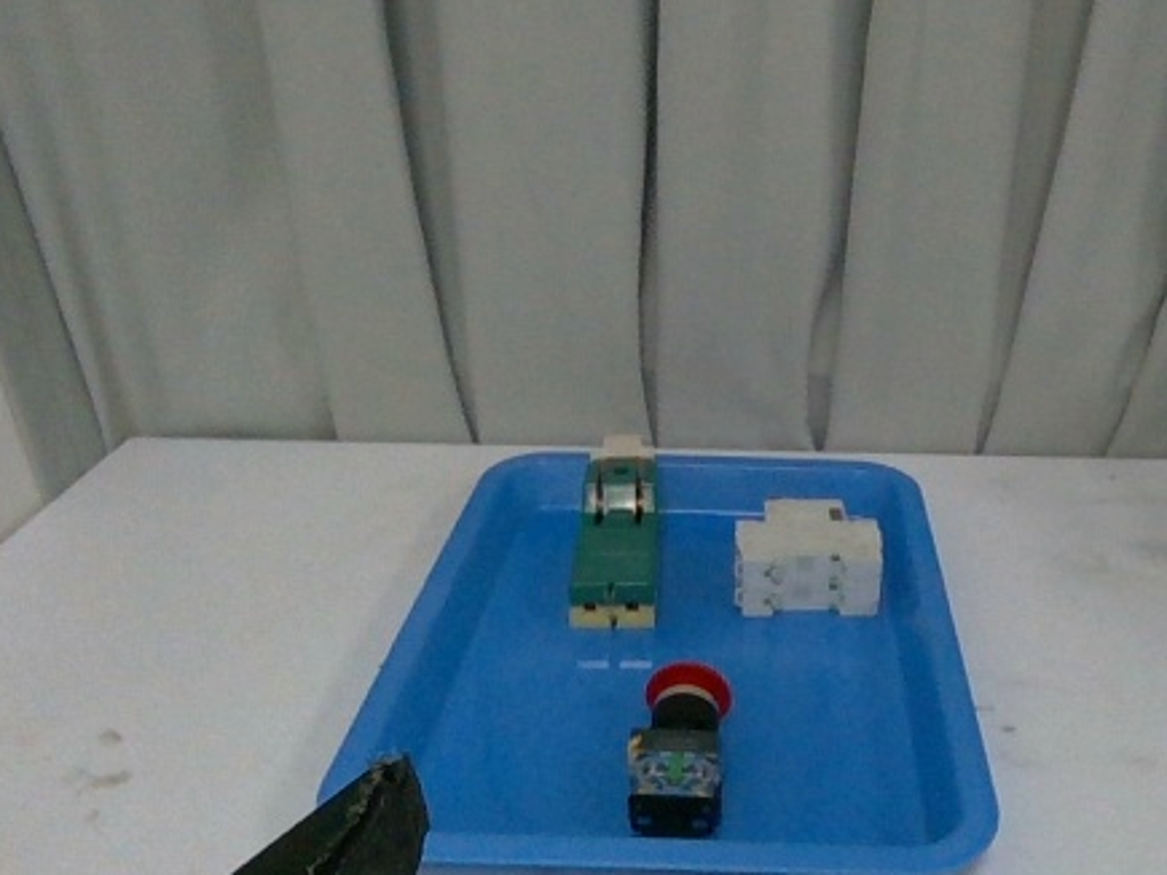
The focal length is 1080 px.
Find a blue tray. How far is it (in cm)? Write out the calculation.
Position in the image: (513, 707)
Opposite edges: (389, 654), (965, 672)
Apparent span = sqrt((965 - 389)^2 + (672 - 654)^2) = 576 px
Real span: about 26.2 cm
Distance = focal length * real span / apparent span = 1080 * 26.2 / 576 = 49.1 cm
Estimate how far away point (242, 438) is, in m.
0.722
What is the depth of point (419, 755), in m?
0.470
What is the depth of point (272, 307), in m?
0.667
